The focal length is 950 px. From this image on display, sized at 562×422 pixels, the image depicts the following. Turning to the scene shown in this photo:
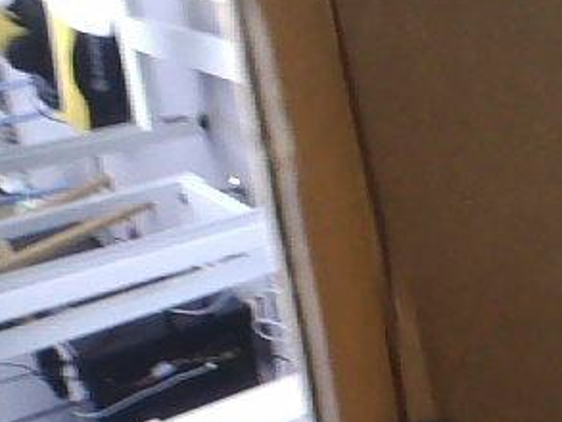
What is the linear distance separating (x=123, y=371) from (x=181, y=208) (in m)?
0.630

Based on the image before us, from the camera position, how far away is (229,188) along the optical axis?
2774 millimetres

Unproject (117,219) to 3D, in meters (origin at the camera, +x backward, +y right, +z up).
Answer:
(-2.724, -0.452, -0.026)

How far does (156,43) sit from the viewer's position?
2.657m

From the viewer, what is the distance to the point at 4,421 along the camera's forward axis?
6.939 feet

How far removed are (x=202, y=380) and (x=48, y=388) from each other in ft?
1.087

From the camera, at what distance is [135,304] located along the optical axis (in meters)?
1.966

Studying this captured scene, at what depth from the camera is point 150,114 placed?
2850 millimetres

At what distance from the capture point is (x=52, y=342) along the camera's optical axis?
1892mm

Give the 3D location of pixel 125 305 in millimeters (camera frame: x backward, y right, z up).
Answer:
(-1954, -310, -193)

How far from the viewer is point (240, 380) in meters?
2.256

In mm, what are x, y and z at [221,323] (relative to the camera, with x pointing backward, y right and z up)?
(-2273, -140, -268)

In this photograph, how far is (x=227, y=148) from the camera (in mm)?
2760

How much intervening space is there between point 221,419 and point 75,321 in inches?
13.51

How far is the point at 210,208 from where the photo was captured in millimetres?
2536

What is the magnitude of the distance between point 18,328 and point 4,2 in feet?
5.170

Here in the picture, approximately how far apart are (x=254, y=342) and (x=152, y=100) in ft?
2.903
